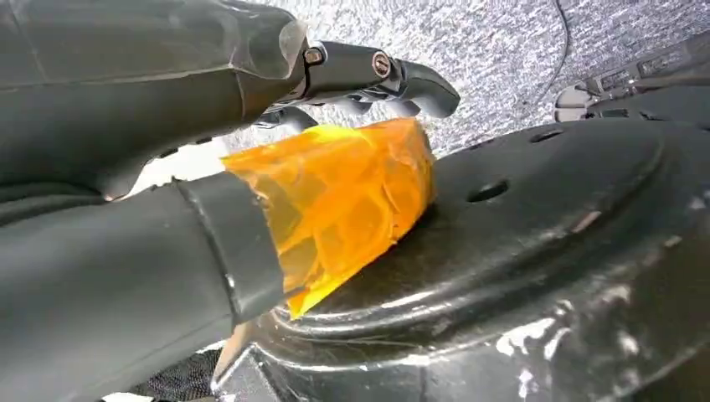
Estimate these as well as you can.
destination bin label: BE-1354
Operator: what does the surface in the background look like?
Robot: it has a speckled, mottled grey and white texture.
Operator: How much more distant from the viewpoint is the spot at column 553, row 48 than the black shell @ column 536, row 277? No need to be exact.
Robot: Approx. 0.83 m.
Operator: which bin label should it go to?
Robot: it should go to BE-1354.
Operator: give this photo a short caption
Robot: robot hand beside a black casing
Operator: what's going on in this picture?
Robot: a close-up of dark robot hand parts, one wrapped at the end in shiny orange material, next to a big glossy black casing above a speckled grey surface.
